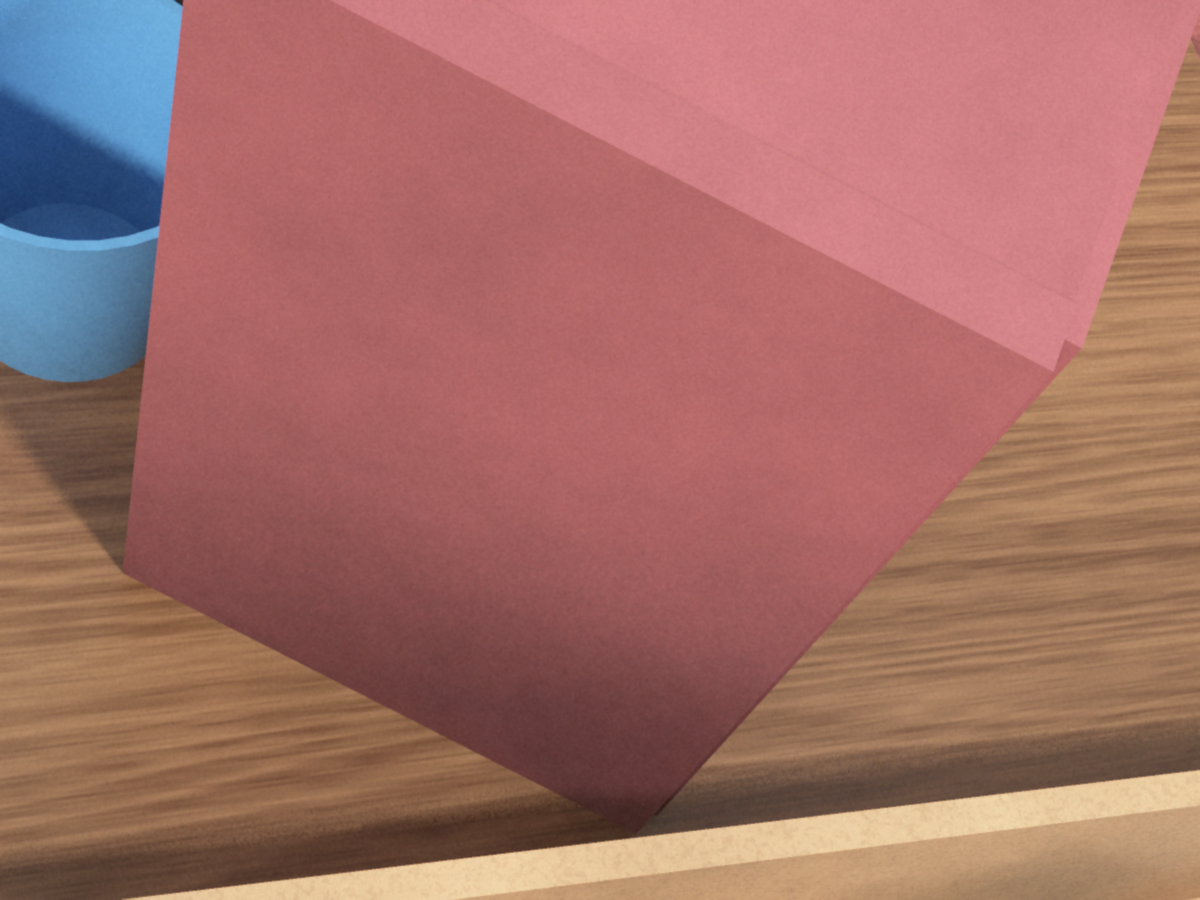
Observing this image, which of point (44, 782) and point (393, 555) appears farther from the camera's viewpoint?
point (44, 782)

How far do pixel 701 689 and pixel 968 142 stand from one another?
0.572 feet

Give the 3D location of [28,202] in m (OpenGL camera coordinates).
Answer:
(-0.174, 0.075, -0.612)

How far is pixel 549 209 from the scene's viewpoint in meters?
0.362

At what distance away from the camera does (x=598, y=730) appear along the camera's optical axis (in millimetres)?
530

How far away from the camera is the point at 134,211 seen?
616 millimetres

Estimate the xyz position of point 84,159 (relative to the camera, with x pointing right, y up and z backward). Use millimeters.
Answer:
(-155, 87, -604)

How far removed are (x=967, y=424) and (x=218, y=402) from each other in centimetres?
18.8

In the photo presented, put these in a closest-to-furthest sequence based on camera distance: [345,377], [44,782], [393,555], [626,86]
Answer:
[626,86]
[345,377]
[393,555]
[44,782]

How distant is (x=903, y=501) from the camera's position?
0.391 m

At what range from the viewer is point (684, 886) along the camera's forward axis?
1.513 ft

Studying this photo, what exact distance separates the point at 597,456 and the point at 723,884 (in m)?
0.113

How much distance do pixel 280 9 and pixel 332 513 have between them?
6.72 inches

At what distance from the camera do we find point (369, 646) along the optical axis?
54.5 cm

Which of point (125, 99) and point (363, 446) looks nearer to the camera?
point (363, 446)

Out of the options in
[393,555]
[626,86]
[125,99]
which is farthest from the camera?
[125,99]

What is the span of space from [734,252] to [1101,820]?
0.668 ft

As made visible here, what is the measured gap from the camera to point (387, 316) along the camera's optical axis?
41.1 cm

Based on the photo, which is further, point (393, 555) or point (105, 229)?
point (105, 229)

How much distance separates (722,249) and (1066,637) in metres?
0.331

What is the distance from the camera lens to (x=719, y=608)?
1.485 ft

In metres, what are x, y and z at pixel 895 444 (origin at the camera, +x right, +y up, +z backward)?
(0.055, 0.001, -0.377)

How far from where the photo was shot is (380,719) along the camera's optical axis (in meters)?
0.572
